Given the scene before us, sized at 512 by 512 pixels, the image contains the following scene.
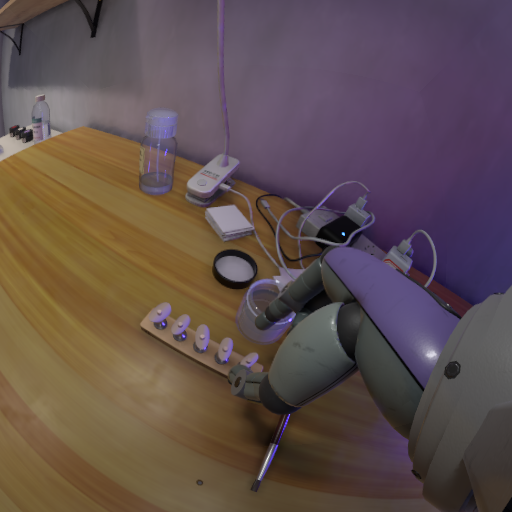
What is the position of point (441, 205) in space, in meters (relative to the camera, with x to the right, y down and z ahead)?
(0.354, -0.096, 0.362)

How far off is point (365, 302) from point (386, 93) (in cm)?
40.1

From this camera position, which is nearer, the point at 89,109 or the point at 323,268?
the point at 323,268

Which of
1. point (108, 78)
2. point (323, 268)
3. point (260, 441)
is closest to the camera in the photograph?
point (323, 268)

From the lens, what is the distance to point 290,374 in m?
0.083

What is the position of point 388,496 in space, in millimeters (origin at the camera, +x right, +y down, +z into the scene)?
(132, 240, 129)

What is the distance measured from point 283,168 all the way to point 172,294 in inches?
12.75

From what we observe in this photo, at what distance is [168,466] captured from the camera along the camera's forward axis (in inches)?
5.04

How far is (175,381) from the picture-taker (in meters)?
0.183

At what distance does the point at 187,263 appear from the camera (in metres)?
0.282

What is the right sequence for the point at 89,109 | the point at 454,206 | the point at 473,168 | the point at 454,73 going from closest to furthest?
the point at 454,73
the point at 473,168
the point at 454,206
the point at 89,109

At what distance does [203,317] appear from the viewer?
0.779 feet

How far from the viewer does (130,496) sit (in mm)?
99

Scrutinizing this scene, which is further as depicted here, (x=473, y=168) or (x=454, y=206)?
(x=454, y=206)

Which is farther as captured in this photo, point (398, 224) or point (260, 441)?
point (398, 224)

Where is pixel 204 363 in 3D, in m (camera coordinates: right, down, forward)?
(-0.045, 0.094, 0.195)

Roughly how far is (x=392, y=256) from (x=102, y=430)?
15.22 inches

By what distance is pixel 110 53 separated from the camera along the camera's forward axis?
1.248 ft

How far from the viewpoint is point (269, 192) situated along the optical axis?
488 mm

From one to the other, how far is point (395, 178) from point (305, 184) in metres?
0.174

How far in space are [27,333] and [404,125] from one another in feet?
1.909

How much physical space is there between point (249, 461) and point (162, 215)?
318 mm

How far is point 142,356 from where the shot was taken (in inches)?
7.43
